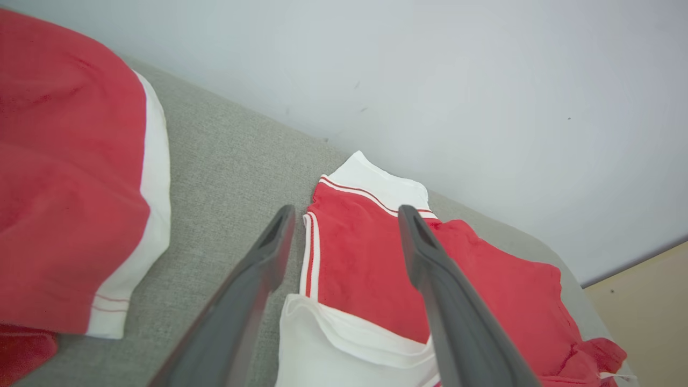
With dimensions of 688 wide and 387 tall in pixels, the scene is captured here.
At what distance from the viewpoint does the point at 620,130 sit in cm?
51.4

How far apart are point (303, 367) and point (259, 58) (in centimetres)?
41.0

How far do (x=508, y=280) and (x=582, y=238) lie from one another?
2.354 ft

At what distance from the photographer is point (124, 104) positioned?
0.577 ft

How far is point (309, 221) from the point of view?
197 mm

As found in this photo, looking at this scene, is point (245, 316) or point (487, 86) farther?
point (487, 86)

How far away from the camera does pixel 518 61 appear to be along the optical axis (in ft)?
1.37

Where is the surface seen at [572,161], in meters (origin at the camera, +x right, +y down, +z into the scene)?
(0.514, -0.054, 0.568)

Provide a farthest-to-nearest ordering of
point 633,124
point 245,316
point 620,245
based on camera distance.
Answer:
point 620,245 > point 633,124 > point 245,316

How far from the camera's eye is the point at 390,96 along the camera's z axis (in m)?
0.46

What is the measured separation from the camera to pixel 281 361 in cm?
14.1

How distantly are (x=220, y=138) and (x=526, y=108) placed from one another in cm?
52.1

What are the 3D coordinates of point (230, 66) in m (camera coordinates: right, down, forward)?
(-0.175, -0.187, 0.410)

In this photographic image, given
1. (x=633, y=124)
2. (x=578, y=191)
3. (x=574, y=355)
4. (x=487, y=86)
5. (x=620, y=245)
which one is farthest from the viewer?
(x=620, y=245)

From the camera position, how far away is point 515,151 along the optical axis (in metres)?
0.55

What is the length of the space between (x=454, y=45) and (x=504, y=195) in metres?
0.41

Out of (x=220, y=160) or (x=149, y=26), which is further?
(x=149, y=26)

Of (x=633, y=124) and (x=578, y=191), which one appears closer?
(x=633, y=124)

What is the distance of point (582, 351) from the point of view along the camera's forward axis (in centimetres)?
29.5

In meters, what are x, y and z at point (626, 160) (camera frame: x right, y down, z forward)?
(0.657, -0.057, 0.573)

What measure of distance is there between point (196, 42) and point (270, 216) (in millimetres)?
339

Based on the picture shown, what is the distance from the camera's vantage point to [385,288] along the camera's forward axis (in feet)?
0.67

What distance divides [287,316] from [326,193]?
0.371ft
